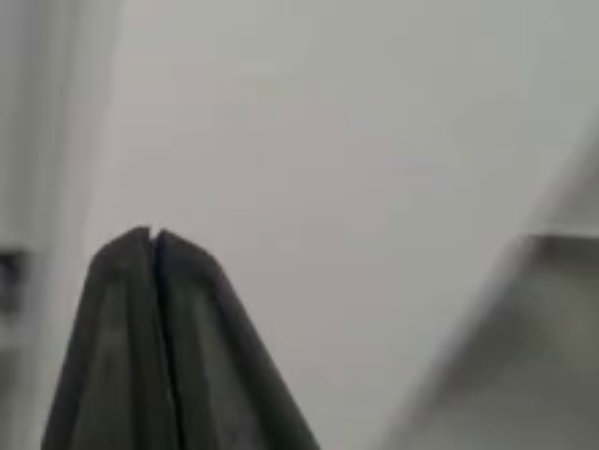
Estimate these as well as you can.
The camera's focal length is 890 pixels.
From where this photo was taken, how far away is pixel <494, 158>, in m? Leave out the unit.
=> 0.400
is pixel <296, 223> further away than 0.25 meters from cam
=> yes
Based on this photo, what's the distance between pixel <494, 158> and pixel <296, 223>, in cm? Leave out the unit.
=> 8.5
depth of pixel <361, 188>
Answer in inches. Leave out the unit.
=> 15.6
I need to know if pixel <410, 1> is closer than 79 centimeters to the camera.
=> yes
